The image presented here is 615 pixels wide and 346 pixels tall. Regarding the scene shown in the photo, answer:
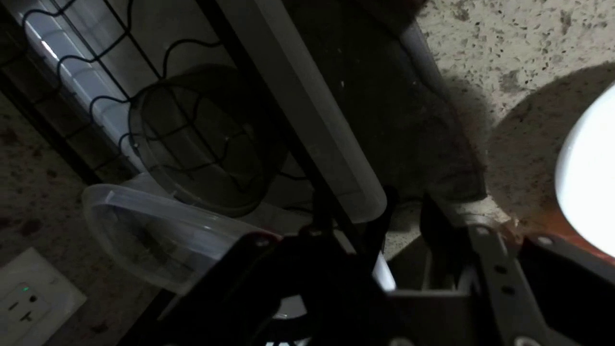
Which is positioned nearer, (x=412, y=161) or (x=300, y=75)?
(x=300, y=75)

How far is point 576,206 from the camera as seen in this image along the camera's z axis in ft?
0.667

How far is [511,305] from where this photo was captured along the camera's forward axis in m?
0.081

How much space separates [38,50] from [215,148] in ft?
0.577

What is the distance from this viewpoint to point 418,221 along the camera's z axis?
0.332 metres

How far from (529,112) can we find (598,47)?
0.051 metres

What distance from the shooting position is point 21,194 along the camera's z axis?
0.306 m

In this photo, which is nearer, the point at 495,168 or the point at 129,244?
the point at 495,168

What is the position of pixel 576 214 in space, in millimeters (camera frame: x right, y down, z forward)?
(155, 23, 205)

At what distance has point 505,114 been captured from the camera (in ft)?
0.819

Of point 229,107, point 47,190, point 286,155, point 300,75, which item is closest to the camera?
point 229,107

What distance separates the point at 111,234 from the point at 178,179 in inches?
3.66

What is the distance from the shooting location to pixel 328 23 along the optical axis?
24.4cm

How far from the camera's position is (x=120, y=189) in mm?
258

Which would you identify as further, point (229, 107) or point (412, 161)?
point (412, 161)

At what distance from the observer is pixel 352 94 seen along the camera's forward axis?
26.7cm

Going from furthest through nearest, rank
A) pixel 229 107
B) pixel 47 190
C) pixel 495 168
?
pixel 47 190
pixel 495 168
pixel 229 107

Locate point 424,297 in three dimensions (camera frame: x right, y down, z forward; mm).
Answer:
(31, 33, 95)

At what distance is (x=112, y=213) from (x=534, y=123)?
13.07 inches

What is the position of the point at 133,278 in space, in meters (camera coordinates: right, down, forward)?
(-0.182, 0.108, 0.363)

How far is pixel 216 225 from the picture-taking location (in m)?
0.249

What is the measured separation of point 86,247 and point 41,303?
0.186 ft

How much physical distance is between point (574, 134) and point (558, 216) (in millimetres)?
126
